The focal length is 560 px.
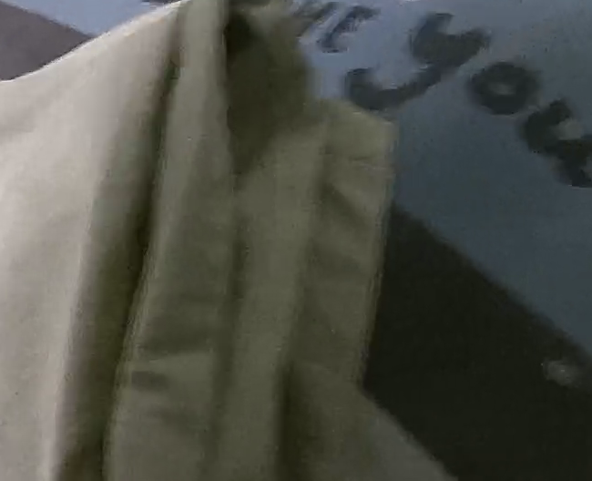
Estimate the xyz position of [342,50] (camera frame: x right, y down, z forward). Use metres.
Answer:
(0.018, -0.067, 0.188)

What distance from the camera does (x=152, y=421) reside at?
10.5cm

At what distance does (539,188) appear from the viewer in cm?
14.5

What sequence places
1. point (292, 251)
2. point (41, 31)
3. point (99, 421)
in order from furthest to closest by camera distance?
point (41, 31) → point (292, 251) → point (99, 421)

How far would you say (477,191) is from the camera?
0.494 feet

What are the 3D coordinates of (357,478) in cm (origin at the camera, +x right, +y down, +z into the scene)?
(1.7, 5.8, 13.1)

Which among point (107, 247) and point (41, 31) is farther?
point (41, 31)

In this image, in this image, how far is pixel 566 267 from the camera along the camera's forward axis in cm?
13.4

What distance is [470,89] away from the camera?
0.540ft

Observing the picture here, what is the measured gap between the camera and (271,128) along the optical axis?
147 mm

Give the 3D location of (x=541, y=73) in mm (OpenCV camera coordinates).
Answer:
(76, -55, 158)

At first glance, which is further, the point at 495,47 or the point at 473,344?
the point at 495,47

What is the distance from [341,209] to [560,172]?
6.3 centimetres

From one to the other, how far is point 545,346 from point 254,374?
72 mm

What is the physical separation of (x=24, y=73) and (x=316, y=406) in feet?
0.79

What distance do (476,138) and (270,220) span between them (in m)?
0.07

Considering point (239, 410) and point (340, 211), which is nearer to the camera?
point (239, 410)

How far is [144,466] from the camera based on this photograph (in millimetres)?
101

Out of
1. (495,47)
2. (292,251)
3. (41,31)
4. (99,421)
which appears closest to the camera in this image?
(99,421)

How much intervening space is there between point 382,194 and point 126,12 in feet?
0.57

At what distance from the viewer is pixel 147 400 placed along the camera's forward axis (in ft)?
0.35

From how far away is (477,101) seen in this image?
0.16 metres

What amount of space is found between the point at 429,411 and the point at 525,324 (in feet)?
0.11
